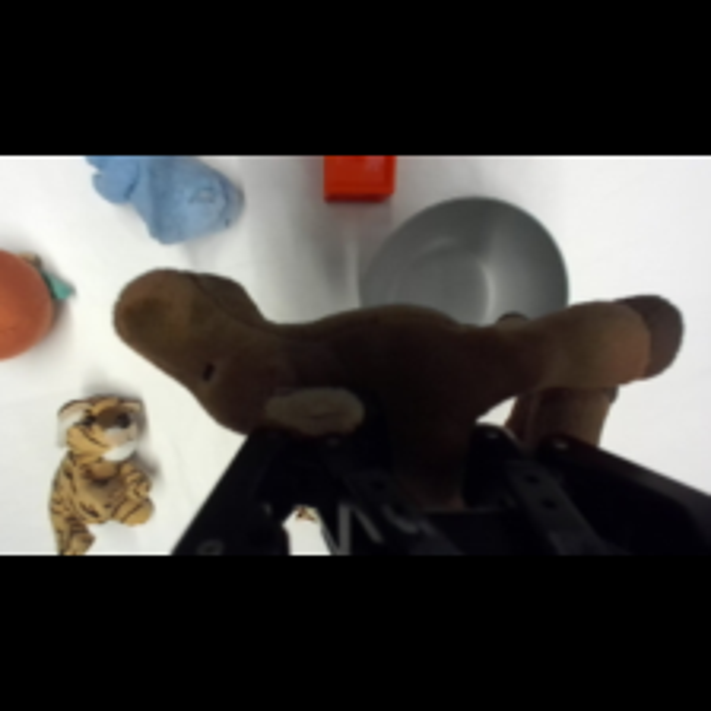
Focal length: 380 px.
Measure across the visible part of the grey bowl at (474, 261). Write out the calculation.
Actual span ≈ 16.1 cm
Edge pixels: (376, 261), (563, 261)
Span in pixels = 563 − 376 = 187 px
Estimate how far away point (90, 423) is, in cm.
33.9
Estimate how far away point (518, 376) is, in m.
0.119
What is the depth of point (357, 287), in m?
0.372
